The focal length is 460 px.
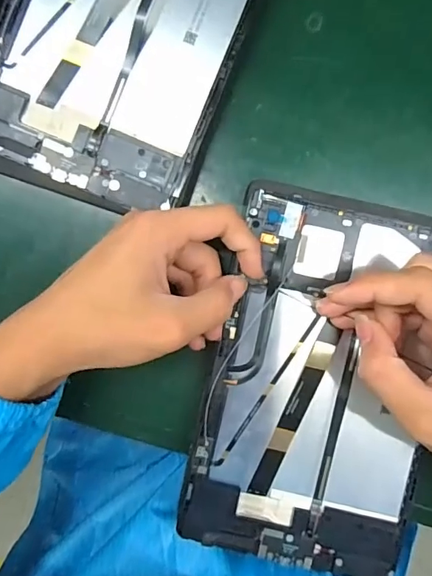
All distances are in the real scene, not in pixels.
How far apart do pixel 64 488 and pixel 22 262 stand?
274 mm

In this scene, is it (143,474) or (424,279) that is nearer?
(424,279)

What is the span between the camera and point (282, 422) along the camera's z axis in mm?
311

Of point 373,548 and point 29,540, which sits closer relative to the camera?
point 373,548

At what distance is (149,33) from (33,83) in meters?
0.084

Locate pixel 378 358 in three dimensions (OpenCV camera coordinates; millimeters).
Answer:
(91, 38, 253)

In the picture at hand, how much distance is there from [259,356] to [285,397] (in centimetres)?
3.2

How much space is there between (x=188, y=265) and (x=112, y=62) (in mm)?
142

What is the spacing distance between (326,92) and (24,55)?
0.676 ft

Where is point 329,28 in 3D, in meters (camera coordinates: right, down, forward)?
(0.080, -0.184, 0.311)

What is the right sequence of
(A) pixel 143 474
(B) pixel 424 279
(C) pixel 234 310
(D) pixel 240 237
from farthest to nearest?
(A) pixel 143 474 > (C) pixel 234 310 > (D) pixel 240 237 > (B) pixel 424 279

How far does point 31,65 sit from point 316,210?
0.696 ft

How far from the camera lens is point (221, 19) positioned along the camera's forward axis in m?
0.289

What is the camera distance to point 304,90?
12.49 inches

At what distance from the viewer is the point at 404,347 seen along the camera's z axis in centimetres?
30.3

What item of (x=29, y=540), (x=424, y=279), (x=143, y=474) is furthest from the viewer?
(x=29, y=540)

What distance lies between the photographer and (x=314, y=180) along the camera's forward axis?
320 mm

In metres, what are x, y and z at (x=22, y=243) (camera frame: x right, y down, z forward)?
(-0.141, -0.034, 0.338)

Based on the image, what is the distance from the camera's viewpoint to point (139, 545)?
0.375m

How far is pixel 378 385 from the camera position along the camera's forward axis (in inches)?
9.84

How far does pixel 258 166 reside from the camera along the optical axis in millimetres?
322

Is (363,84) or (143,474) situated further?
(143,474)

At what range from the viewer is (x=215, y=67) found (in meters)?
0.292
